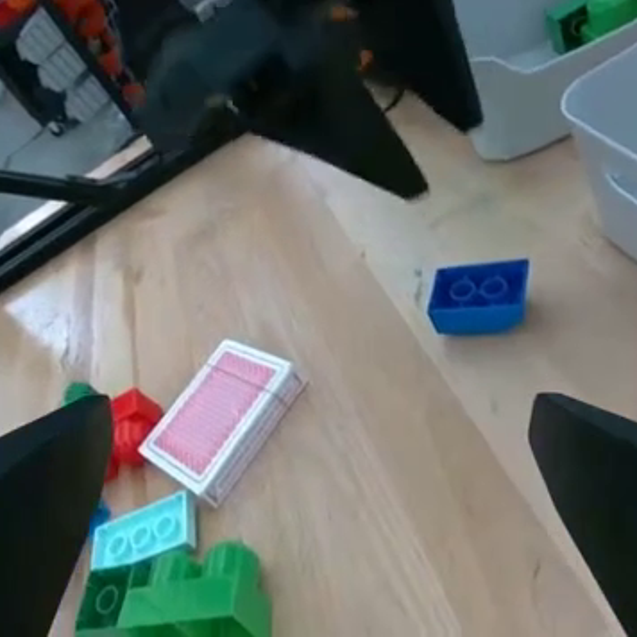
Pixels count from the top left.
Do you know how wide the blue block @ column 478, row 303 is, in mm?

47 millimetres

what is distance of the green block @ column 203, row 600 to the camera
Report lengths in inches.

9.8 inches

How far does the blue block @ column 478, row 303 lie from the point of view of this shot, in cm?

30.0 centimetres

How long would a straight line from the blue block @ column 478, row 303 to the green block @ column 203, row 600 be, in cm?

19.6 centimetres

